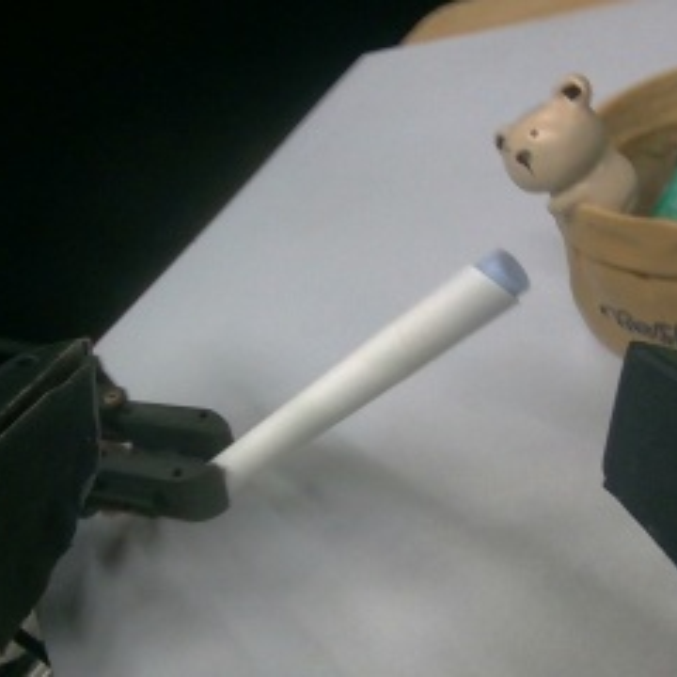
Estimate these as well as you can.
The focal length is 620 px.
Determine the physical width of the white stick near 486,286. In cm, please. Return JSON. Answer: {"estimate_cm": 1.1}
From the camera, how far is the white stick near 486,286? In cm, please. Return JSON. Answer: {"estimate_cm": 12.2}
